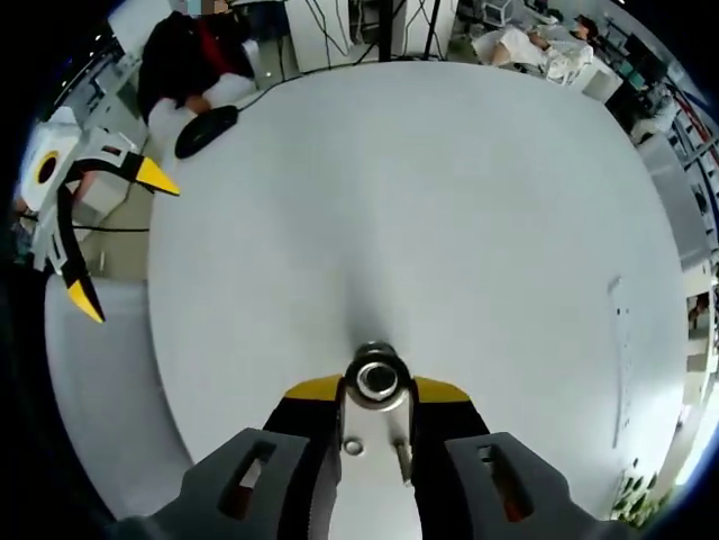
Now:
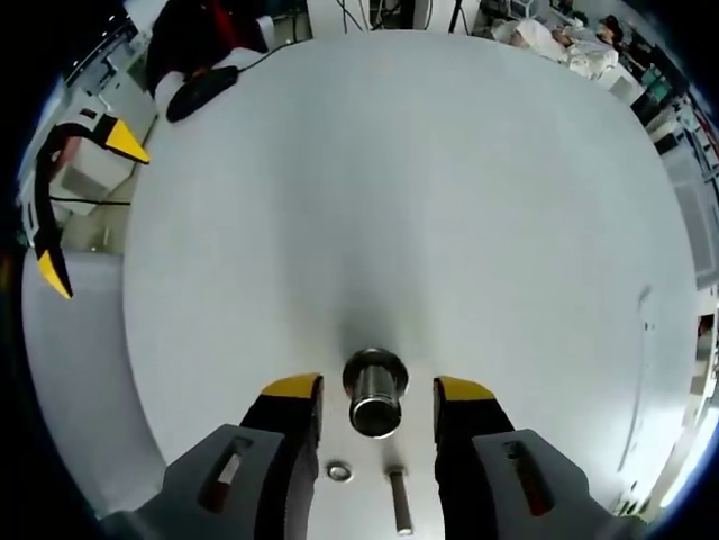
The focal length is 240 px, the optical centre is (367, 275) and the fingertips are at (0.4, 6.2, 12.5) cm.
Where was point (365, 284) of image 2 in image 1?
[361, 294]
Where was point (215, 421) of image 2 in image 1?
[238, 425]
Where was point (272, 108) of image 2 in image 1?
[273, 148]
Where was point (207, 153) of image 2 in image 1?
[220, 190]
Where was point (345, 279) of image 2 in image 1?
[345, 291]
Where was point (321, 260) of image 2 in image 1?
[325, 277]
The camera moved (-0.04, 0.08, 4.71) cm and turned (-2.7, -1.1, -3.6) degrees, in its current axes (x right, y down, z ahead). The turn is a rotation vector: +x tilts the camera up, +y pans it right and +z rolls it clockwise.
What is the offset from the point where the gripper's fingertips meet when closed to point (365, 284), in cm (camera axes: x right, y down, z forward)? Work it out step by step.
Same point in image 1: (361, 294)
Lens distortion: small
With the camera's turn undone = (361, 294) rotated by (2.7, 1.1, 3.6) degrees = (365, 282)
Disparity in y = 282 - 284 = -2 px, too small to triangulate
Depth ~ 14.9 cm
Right of the camera = (x - centre x) * depth / focal length = (365 - 367) * 14.9 / 240 = -0.1 cm
Down from the camera = (y - centre y) * depth / focal length = (284 - 275) * 14.9 / 240 = 0.6 cm
Offset = (right, down, depth) - fingertips = (-0.1, 0.6, 14.9) - (0.4, 6.2, 12.5) = (-0.5, -5.6, 2.4) cm
Between the fingers? no
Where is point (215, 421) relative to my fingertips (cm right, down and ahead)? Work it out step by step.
Same point in image 1: (238, 425)
Lens distortion: too large to triangulate
Depth ~ 13.4 cm
Right of the camera ~ -12.1 cm
Down from the camera ~ 11.5 cm
Offset = (right, down, depth) - fingertips = (-12.1, 11.5, 13.4) - (0.4, 6.2, 12.5) = (-12.5, 5.3, 0.9) cm
Between the fingers? no
